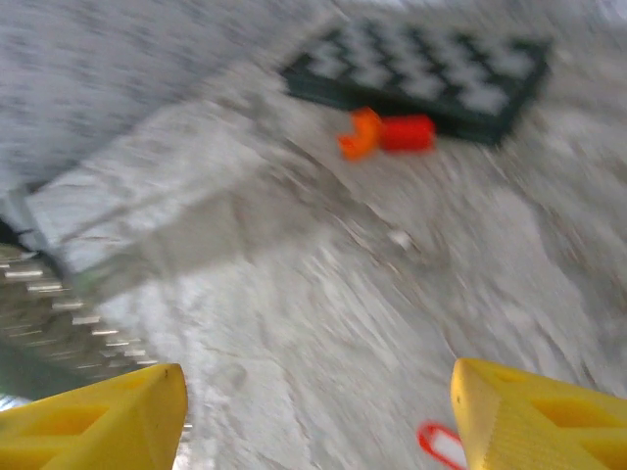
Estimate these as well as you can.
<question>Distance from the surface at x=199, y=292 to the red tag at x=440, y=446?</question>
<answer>~27.6 centimeters</answer>
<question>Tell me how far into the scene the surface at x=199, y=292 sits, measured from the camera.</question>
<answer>~42.0 centimeters</answer>
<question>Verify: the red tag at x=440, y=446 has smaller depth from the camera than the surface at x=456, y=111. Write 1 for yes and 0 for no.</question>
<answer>1</answer>
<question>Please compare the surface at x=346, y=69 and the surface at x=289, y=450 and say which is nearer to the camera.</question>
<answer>the surface at x=289, y=450</answer>
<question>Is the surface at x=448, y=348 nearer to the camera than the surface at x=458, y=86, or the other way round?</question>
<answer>the surface at x=448, y=348</answer>
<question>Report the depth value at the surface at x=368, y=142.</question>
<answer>~49.1 centimeters</answer>
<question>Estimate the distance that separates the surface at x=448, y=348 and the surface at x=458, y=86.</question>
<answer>~32.8 centimeters</answer>
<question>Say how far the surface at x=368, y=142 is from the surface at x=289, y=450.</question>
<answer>~35.8 centimeters</answer>
